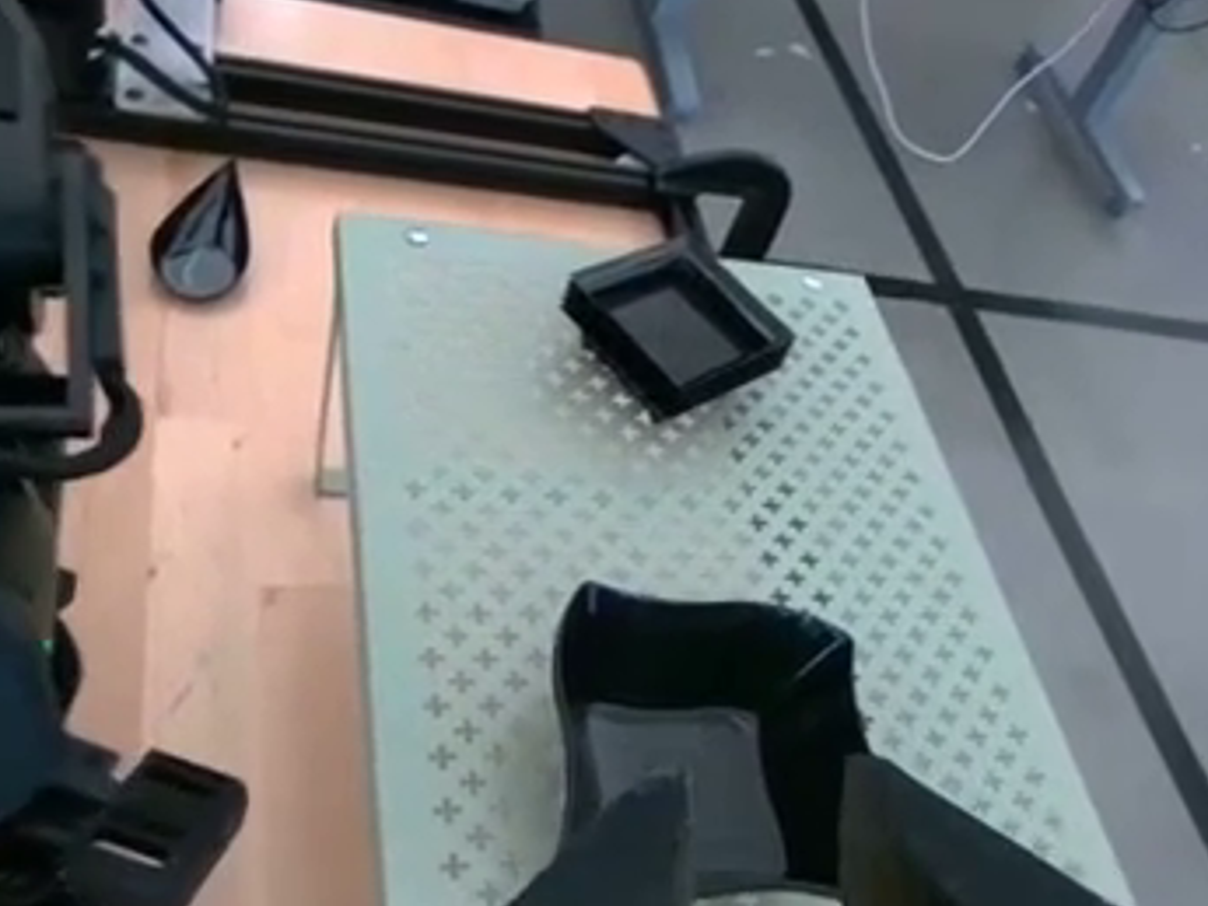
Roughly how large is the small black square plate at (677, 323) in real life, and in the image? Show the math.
True size ≈ 6.5 cm
Edges: (620, 259), (733, 388)
Apparent size = √((733 − 620)² + (388 − 259)²) = 171 px
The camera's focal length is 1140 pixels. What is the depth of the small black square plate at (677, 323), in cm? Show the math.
Depth = focal length × true size ÷ apparent size = 1140 × 6.5 ÷ 171 = 43.3 cm
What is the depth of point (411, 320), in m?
0.408
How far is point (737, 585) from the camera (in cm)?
38.4
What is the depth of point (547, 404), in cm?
40.6
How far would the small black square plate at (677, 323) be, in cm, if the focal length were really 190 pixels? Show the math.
Depth = focal length × true size ÷ apparent size = 190 × 6.5 ÷ 171 = 7.2 cm
